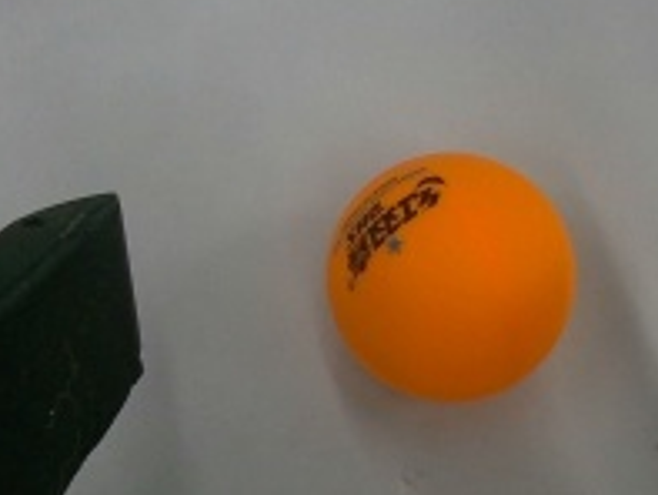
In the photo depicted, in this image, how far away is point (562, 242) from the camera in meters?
0.11

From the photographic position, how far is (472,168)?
4.20 inches

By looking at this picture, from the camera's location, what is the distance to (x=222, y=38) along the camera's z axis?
0.510 feet

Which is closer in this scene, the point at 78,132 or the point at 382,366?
the point at 382,366

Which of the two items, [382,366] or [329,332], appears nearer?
[382,366]

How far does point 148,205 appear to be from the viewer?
5.82 inches

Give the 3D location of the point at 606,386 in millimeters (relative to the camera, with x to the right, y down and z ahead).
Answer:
(51, 26, 130)

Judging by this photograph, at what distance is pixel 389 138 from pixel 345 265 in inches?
1.78

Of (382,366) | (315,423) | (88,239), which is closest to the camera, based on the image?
(88,239)

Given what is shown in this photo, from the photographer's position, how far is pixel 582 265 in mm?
136

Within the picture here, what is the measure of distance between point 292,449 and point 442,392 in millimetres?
35

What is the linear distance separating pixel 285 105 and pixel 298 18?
0.79 inches

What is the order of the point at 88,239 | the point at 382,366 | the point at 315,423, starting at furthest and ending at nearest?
the point at 315,423, the point at 382,366, the point at 88,239

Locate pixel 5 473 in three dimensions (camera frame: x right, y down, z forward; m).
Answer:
(-0.030, 0.021, 0.071)

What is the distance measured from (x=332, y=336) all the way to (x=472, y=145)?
47mm

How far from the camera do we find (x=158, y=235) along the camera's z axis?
14.6 centimetres

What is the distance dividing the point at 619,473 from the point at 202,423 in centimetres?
7.6

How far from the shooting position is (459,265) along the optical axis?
0.336ft

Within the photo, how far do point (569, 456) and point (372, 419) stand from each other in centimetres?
3.6

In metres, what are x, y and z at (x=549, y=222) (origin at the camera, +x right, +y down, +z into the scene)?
(0.033, -0.004, 0.107)

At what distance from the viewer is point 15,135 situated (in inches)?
6.09

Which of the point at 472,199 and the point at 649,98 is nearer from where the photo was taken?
the point at 472,199

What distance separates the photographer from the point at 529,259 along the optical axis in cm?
10.4
